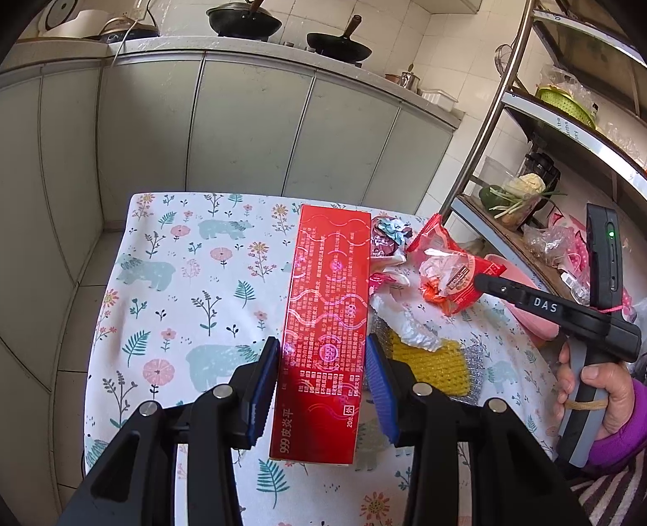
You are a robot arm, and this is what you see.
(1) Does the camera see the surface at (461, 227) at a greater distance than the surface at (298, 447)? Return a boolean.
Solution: True
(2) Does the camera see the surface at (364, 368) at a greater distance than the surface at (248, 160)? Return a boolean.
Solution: False
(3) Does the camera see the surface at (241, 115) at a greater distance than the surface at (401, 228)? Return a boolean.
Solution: True
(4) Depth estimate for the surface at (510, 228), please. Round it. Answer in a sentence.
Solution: I'd estimate 61 cm.
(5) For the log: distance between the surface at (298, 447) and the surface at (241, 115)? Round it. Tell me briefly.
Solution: ~94 cm
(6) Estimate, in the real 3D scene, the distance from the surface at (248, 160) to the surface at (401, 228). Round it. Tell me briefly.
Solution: Roughly 77 cm.
